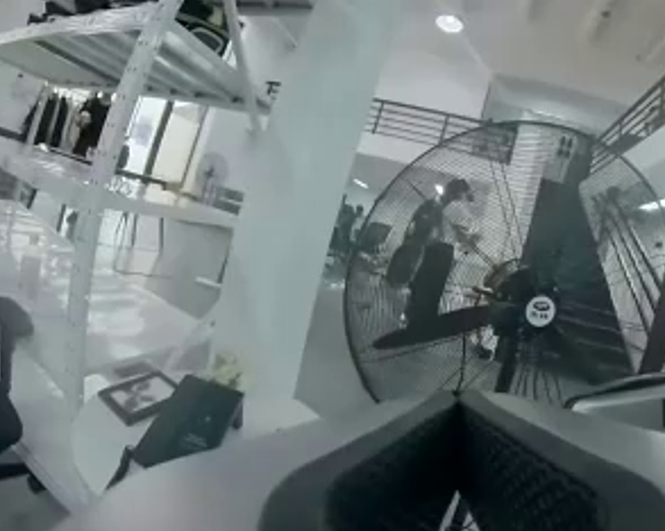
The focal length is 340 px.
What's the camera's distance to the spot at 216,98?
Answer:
approx. 129.7 cm
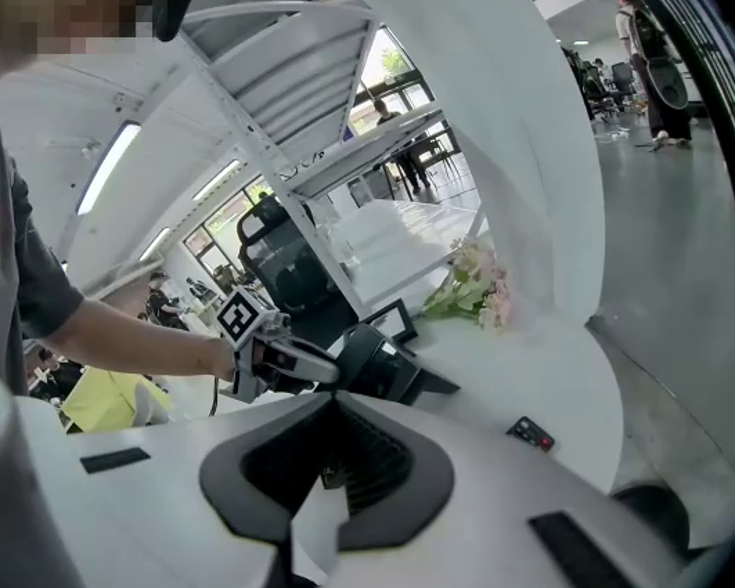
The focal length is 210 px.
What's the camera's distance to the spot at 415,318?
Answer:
approx. 39.9 cm
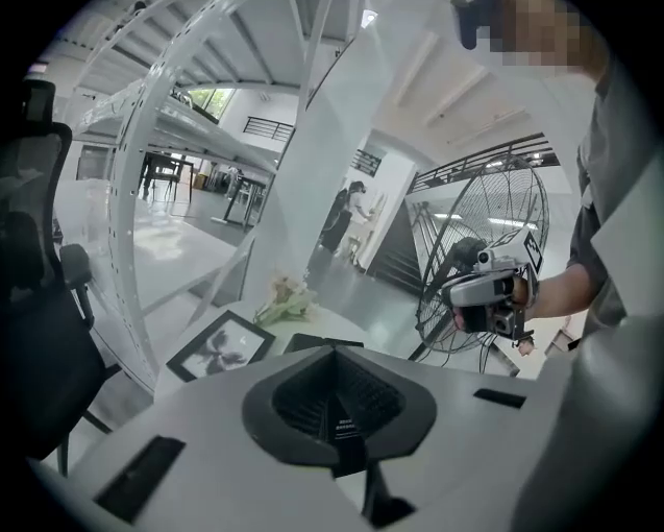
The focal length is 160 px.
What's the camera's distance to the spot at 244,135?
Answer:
approx. 444.9 cm
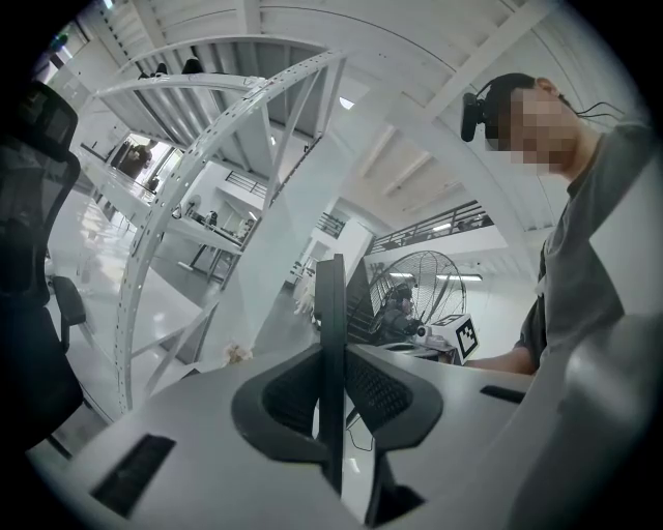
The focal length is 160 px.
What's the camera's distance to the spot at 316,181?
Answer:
approx. 72.5 cm
